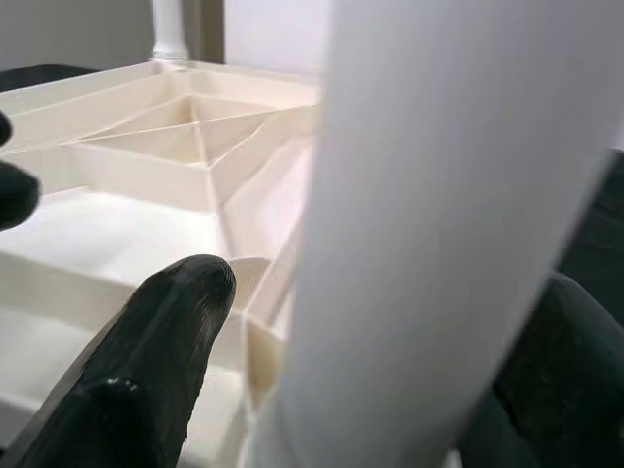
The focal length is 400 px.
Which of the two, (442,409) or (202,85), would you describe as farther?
(202,85)

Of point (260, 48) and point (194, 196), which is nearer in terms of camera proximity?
point (194, 196)

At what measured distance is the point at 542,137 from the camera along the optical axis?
46mm

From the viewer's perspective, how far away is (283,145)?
0.38 metres

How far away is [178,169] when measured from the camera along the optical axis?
0.26 m

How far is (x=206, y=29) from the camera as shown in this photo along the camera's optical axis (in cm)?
50.1

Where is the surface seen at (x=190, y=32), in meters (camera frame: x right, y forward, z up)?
(-0.147, 0.481, 0.245)

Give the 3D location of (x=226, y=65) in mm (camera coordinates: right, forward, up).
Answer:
(-108, 504, 214)

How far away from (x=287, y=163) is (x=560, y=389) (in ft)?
0.97

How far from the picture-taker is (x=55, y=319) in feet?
0.56

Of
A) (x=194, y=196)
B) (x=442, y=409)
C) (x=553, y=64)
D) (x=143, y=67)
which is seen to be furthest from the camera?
(x=143, y=67)

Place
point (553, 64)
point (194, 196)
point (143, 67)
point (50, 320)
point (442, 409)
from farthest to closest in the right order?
point (143, 67), point (194, 196), point (50, 320), point (442, 409), point (553, 64)

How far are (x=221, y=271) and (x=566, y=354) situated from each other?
70 millimetres

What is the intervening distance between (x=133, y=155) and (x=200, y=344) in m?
0.22

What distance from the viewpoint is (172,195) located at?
0.859ft

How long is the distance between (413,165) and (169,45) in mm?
522

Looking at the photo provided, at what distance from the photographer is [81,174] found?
266mm

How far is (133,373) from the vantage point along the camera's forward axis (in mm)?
58

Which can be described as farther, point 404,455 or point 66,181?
point 66,181

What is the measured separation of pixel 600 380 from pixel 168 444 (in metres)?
0.07

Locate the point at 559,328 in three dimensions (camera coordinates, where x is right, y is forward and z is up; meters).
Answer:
(0.042, 0.069, -0.016)

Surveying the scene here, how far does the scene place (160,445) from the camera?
0.06m

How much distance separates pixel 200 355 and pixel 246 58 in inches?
19.05
